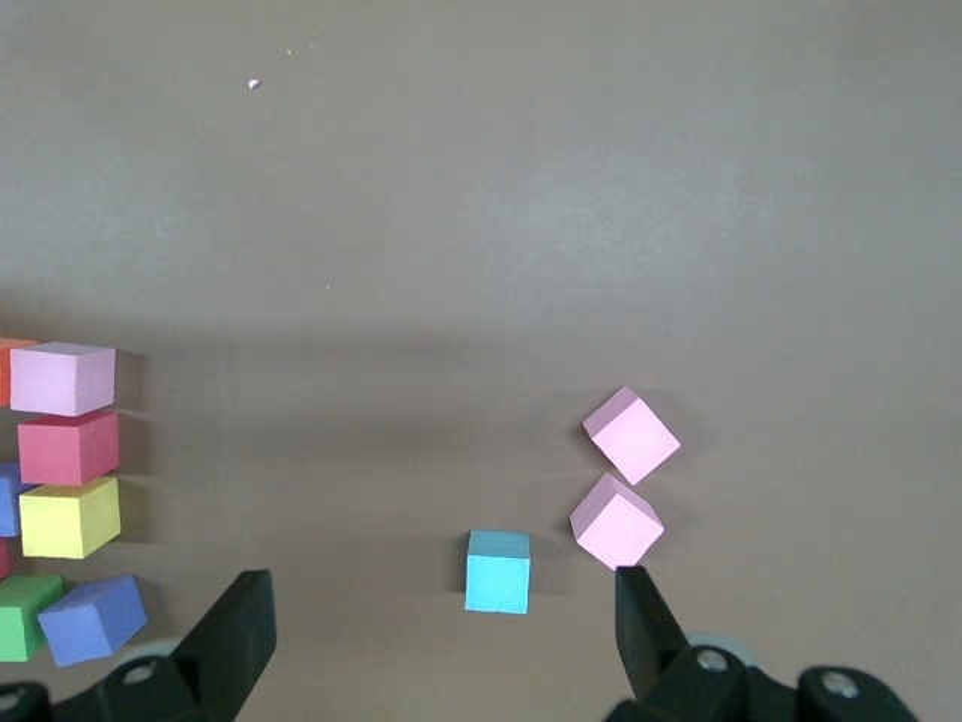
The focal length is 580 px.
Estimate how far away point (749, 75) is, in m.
0.543
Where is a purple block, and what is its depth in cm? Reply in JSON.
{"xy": [65, 379], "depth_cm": 54.3}
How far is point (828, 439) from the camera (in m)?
0.592
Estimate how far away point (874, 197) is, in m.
0.556
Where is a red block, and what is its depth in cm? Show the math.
Pixel: (65, 450)
Opposite edges: (67, 417), (72, 485)
Span in pixels = √((72 − 67)² + (485 − 417)²) = 68 px
True span ≈ 6.5 cm
Depth = focal length × true span / span in pixels = 580 × 6.5 / 68 = 55.4 cm
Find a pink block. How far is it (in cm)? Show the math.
Pixel: (626, 429)
Opposite edges: (603, 404), (657, 465)
Span in pixels = √((657 − 603)² + (465 − 404)²) = 81 px
True span ≈ 7.6 cm
Depth = focal length × true span / span in pixels = 580 × 7.6 / 81 = 54.4 cm
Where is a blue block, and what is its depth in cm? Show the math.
Pixel: (499, 555)
Opposite edges: (496, 611), (500, 531)
Span in pixels = √((500 − 496)² + (611 − 531)²) = 80 px
True span ≈ 7.8 cm
Depth = focal length × true span / span in pixels = 580 × 7.8 / 80 = 56.5 cm
